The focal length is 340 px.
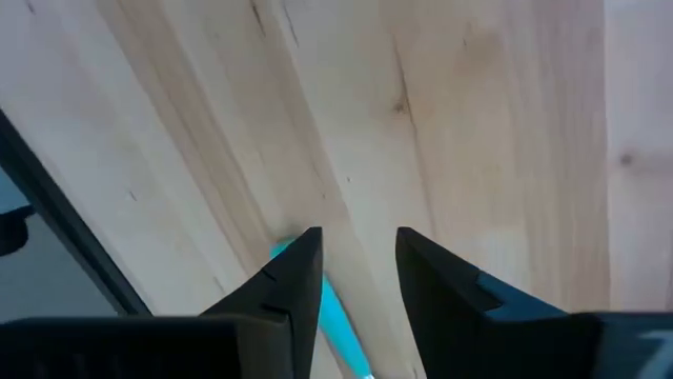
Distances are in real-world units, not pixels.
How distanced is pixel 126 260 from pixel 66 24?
124 mm

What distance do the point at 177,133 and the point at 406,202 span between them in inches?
4.75

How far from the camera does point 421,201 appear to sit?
180 mm

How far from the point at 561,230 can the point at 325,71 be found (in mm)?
151

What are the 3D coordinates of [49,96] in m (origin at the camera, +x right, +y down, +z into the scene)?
(-0.137, -0.044, 0.162)

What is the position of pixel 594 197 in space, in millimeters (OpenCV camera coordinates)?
(134, 4, 177)

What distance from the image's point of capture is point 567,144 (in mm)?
166

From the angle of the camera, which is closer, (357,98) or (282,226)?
(357,98)

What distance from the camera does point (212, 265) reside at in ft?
0.654

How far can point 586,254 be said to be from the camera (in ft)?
0.624

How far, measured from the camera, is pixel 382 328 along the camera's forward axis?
21.5cm

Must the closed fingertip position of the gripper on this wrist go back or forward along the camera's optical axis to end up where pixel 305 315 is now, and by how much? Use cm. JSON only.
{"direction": "back", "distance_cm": 3.9}

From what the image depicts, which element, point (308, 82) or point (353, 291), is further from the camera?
point (353, 291)

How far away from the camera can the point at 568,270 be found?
0.638ft

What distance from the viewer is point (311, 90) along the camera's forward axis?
158mm

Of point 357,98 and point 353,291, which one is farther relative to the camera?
point 353,291

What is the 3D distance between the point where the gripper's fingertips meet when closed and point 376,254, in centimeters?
8.7

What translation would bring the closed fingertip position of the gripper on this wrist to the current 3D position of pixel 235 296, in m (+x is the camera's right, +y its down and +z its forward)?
(-0.030, 0.002, -0.045)

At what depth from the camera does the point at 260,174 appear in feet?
0.577

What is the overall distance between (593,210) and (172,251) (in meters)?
0.232

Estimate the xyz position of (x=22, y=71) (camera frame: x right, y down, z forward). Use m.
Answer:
(-0.145, -0.055, 0.157)

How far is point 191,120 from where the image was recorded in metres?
0.165

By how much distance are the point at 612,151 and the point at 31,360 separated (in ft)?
0.708

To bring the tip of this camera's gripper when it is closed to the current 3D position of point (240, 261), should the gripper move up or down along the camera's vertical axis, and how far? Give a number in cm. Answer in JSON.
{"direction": "down", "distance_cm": 2.3}

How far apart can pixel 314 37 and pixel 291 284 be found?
0.118 m
